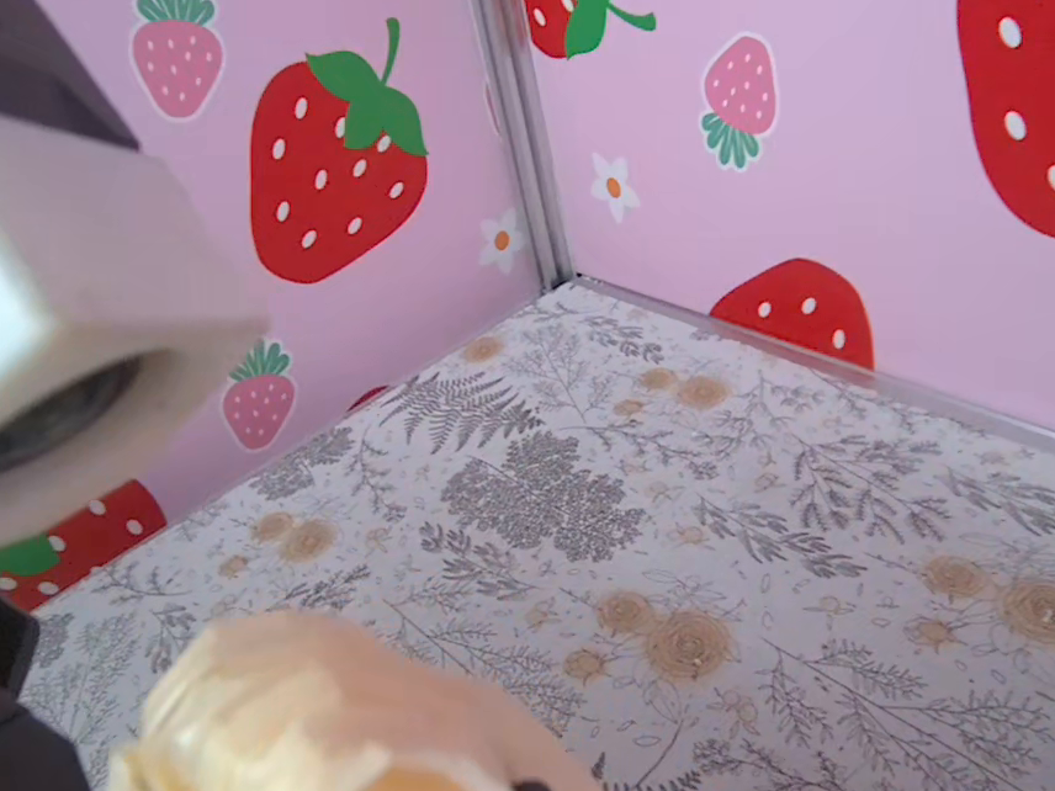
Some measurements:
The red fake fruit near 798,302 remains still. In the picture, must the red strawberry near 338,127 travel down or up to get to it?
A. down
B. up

A

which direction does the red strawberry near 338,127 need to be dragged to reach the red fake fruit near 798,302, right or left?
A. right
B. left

A

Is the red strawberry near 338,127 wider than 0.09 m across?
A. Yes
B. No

A

